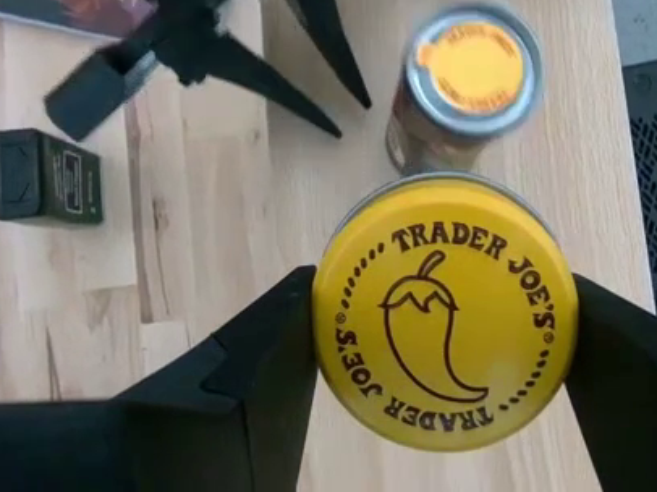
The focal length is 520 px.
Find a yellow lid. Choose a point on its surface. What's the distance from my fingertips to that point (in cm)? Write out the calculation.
Where the fingertips would meet: at (441, 293), depth ≈ 10.9 cm
Yellow lid: at (445, 300), depth ≈ 8.8 cm
Ahead = object depth − fingertip depth = 8.8 − 10.9 = -2.1 cm
Right of the fingertips ≈ -0.1 cm
Down from the fingertips ≈ -0.2 cm
Total distance = √(ahead² + right² + down²) = √((-2.1)² + (-0.1)² + (-0.2)²) = 2.1 cm
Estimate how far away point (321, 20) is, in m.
0.226
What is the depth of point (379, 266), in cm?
8.8
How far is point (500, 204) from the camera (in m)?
0.085
